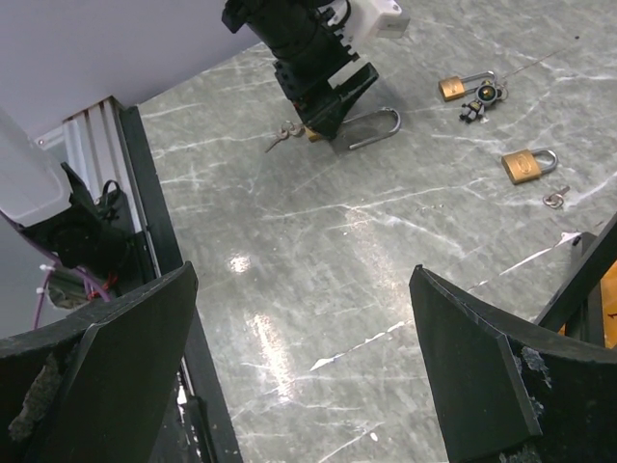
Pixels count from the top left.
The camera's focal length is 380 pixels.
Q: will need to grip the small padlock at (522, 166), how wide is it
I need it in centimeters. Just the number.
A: 3.8
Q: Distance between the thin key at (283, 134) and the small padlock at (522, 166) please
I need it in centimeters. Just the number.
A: 31.0
